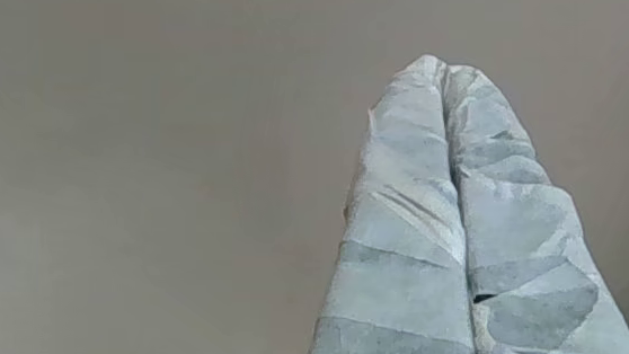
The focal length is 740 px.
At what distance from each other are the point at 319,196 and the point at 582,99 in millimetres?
183

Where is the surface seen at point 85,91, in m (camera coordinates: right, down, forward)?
(-0.081, -0.031, 0.272)

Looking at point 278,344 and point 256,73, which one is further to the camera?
point 278,344

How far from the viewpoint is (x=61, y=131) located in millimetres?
278

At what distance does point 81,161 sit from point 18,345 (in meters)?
0.097

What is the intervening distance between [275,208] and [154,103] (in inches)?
3.55

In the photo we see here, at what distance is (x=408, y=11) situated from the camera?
1.057ft

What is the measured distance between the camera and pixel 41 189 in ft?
0.948

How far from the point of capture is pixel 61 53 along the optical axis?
0.851ft

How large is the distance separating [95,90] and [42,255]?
0.077 m

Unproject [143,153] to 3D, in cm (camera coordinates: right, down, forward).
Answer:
(-6.7, -0.9, 30.1)

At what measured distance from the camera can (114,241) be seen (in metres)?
0.323

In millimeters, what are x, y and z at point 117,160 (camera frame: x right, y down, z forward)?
(-76, -7, 297)

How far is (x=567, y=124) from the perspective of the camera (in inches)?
17.52

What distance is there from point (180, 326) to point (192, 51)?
0.154 meters

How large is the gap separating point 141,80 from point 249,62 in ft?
0.144

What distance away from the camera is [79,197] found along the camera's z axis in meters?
0.299

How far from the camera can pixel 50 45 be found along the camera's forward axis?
10.07 inches

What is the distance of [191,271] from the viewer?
14.01 inches
